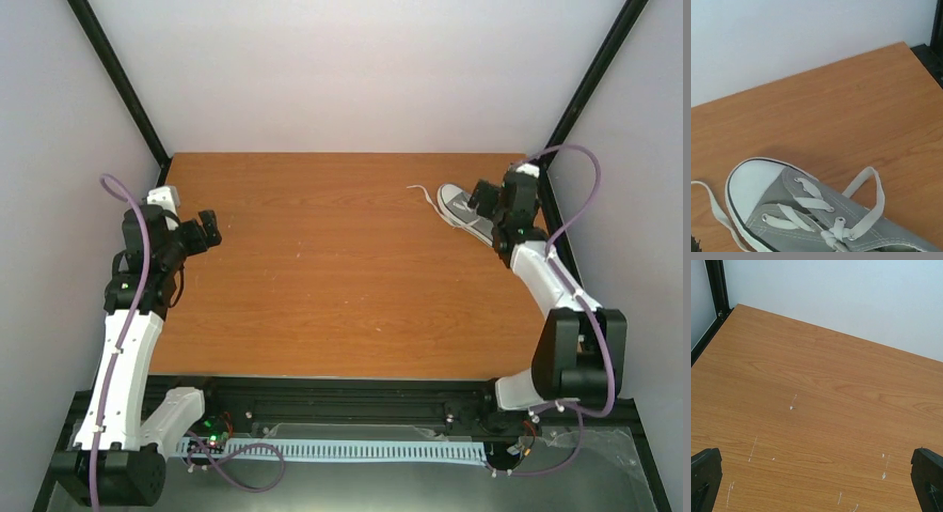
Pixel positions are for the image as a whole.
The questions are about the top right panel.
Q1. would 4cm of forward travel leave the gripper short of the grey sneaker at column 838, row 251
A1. Yes

